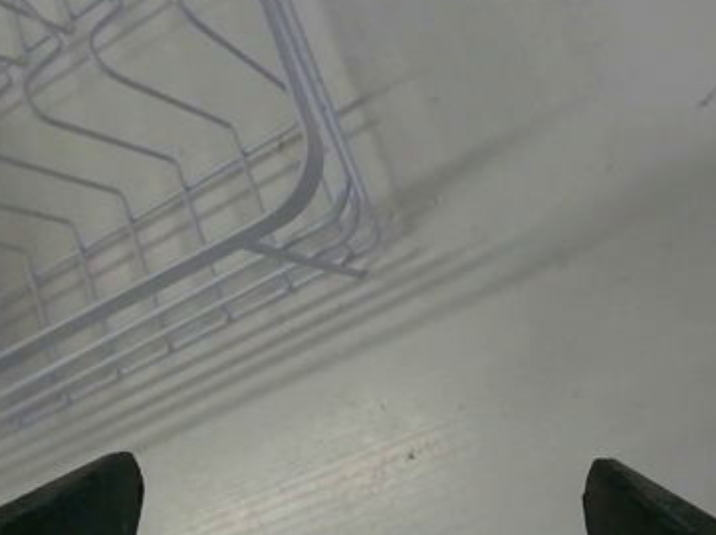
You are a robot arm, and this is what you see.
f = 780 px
In 3D, how far are the fingertips from the rack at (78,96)? Round it.
Estimated at 32 cm.

